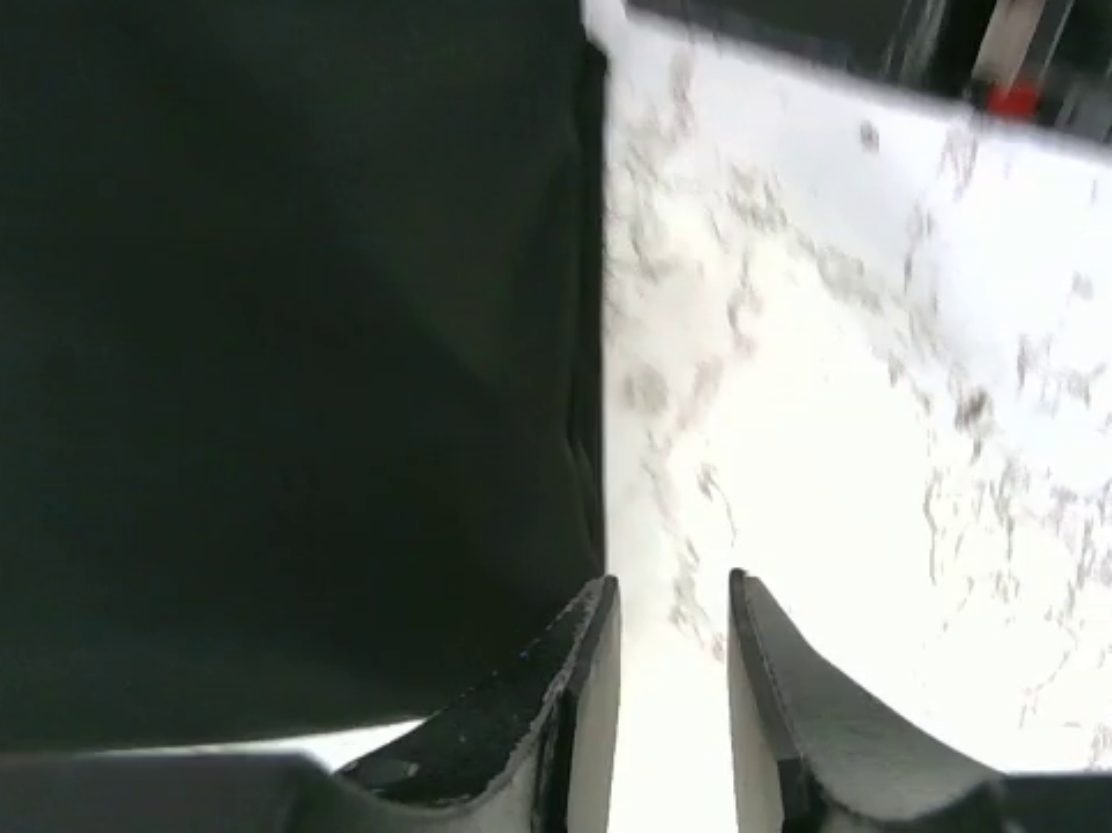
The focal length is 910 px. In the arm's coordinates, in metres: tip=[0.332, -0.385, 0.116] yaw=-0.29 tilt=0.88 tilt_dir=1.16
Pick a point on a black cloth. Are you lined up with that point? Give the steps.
Black cloth: pixel (264, 208)
Where the gripper would land if it went straight down: (621, 555)
Error right in the picture ≈ -0.090 m
Error up in the picture ≈ 0.090 m
Picture right, in the arm's axes = (cos(yaw), sin(yaw)) = (cos(-0.29), sin(-0.29)) = (0.958, -0.286)
Picture up, in the arm's axes = (-sin(yaw), cos(yaw)) = (0.286, 0.958)
Move = error right × picture right + error up × picture up = -0.090 × (0.958, -0.286) + 0.090 × (0.286, 0.958) = (-0.060, 0.112) m
Target = tip + move = (0.332, -0.385) + (-0.060, 0.112) = (0.272, -0.273) m
Length of the move = √((-0.060)² + 0.112²) = 0.127 m
Lined up (within 0.02 m)? 0.127 ≥ 0.02, so no
